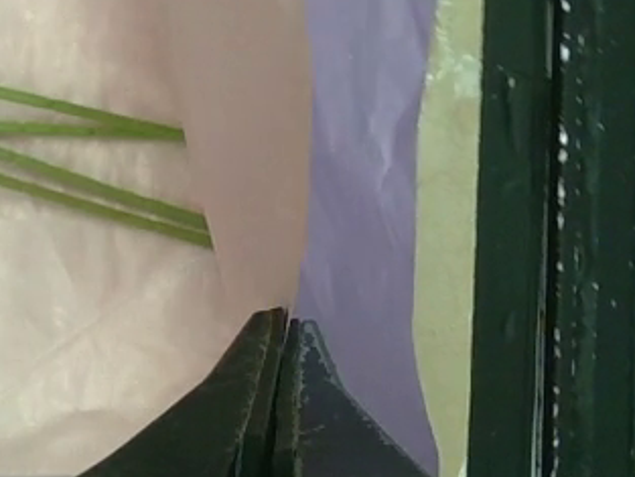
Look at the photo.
Input: Between the spot at pixel <623, 153> and the spot at pixel <90, 88>, which is further from where the shot was taken?
(A) the spot at pixel <623, 153> (B) the spot at pixel <90, 88>
Output: (A) the spot at pixel <623, 153>
Input: Length of the straight line joining the spot at pixel <90, 88> and the spot at pixel <128, 145>?
(A) 1.5 cm (B) 0.4 cm (C) 2.8 cm (D) 0.8 cm
Output: (C) 2.8 cm
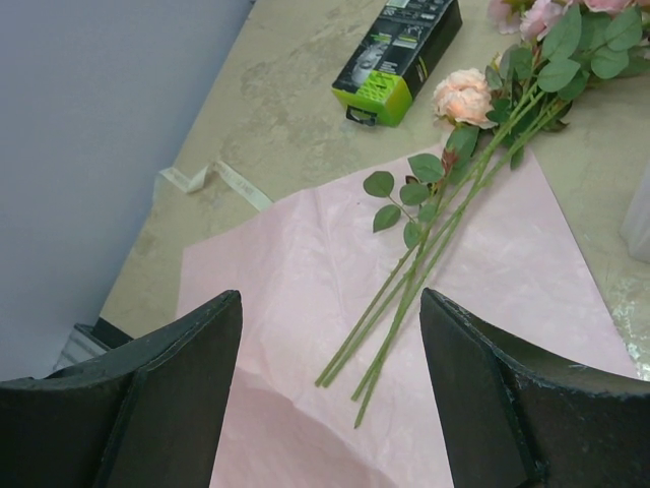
Input: Between the spot at pixel <389, 41> and the spot at pixel <116, 166>, which is further from where the shot was taken?
(A) the spot at pixel <116, 166> (B) the spot at pixel <389, 41>
Output: (A) the spot at pixel <116, 166>
Input: Length of the straight line joining the spot at pixel <116, 166> and the spot at pixel <387, 56>?
(A) 50.1 cm (B) 31.4 cm
Output: (A) 50.1 cm
